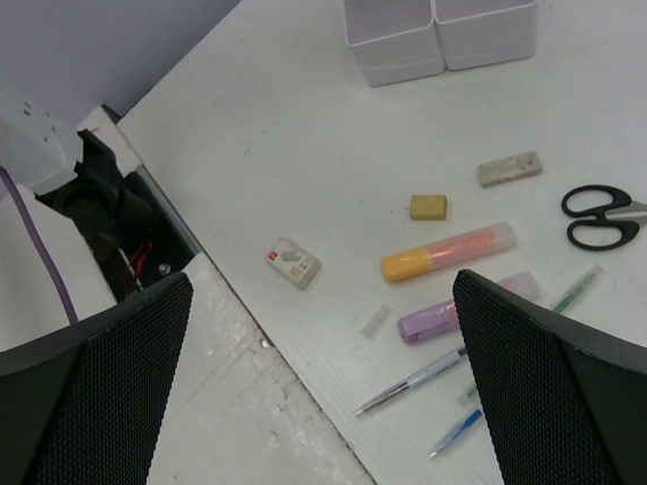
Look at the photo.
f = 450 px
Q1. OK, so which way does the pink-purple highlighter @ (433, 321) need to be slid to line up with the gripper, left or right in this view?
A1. left

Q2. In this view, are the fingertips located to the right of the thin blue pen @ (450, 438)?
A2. no

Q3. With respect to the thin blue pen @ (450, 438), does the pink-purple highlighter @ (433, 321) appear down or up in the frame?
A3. up

